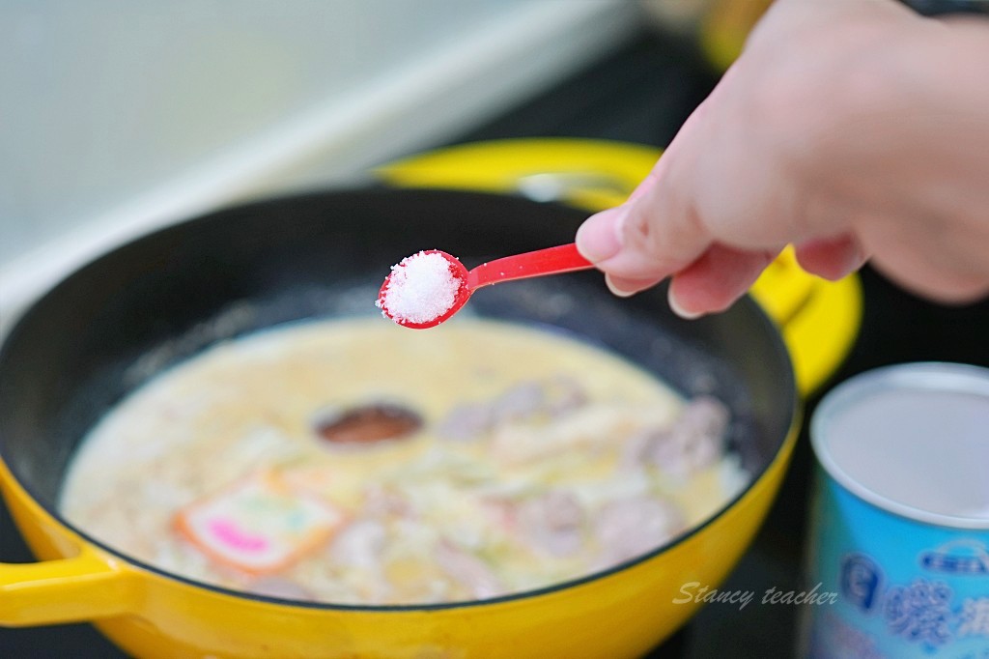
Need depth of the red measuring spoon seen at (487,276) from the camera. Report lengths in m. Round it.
0.44 m
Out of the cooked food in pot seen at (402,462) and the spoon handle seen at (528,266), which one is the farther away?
the cooked food in pot
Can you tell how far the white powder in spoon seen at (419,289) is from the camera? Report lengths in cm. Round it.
45 cm
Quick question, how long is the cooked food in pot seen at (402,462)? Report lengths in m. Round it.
0.25 m
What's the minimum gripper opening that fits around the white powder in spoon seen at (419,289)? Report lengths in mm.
22 mm
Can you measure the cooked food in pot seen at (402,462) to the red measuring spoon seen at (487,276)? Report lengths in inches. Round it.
8 in
